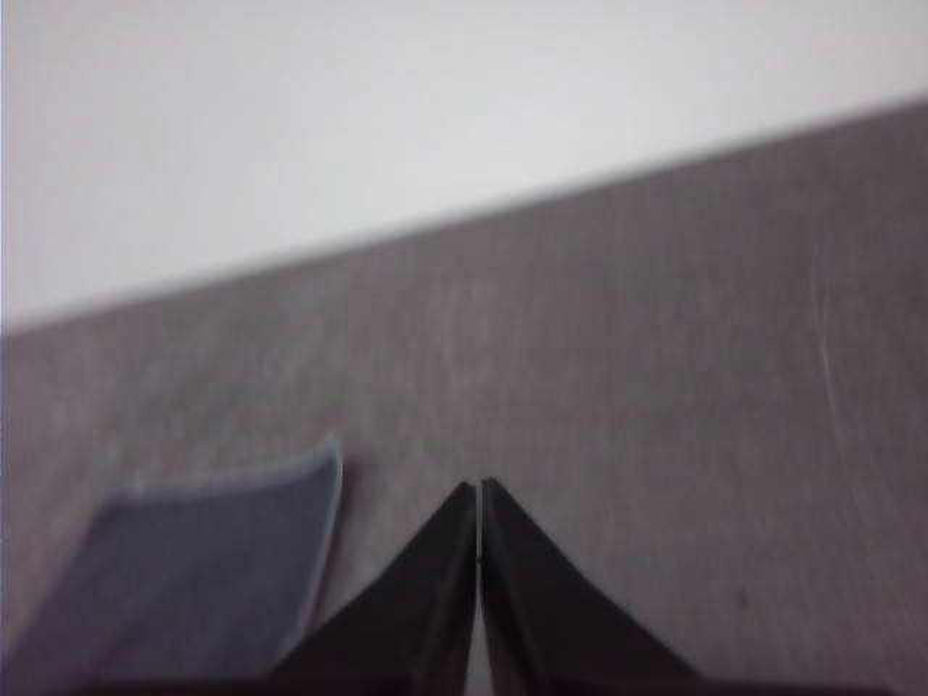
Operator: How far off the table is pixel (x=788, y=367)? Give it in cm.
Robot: roughly 0.0 cm
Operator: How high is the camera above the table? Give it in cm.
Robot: roughly 30.2 cm
